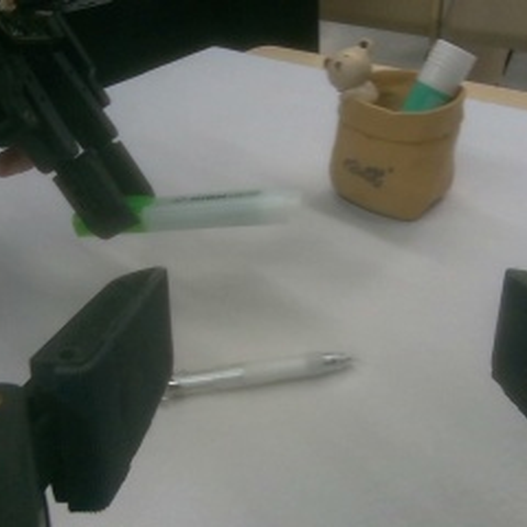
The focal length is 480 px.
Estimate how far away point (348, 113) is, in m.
0.302
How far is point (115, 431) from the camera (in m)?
0.071
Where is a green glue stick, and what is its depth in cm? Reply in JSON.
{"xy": [449, 60], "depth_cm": 28.1}
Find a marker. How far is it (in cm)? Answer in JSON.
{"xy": [315, 365], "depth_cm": 22.9}
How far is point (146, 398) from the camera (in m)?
0.082
